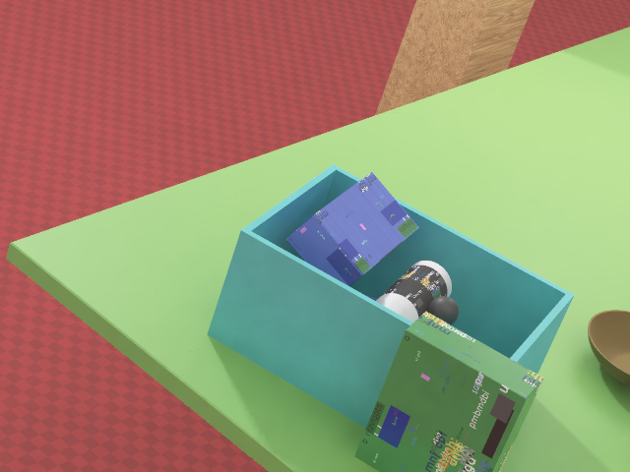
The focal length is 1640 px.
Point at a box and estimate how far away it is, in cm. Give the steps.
Position in the image: (353, 231)
Edges: (327, 204), (377, 262)
Span in the image = sqrt((377 - 327)^2 + (262 - 204)^2) = 77 px
Real span: about 9.9 cm
Depth = focal length * real span / span in the image = 1640 * 9.9 / 77 = 210.9 cm
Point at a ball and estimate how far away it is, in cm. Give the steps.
Position in the image: (444, 309)
Edges: (432, 301), (457, 315)
Span in the image = sqrt((457 - 432)^2 + (315 - 301)^2) = 29 px
Real span: about 3.7 cm
Depth = focal length * real span / span in the image = 1640 * 3.7 / 29 = 209.2 cm
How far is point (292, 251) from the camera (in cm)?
227.8
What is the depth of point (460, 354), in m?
1.919
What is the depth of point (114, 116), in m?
4.201
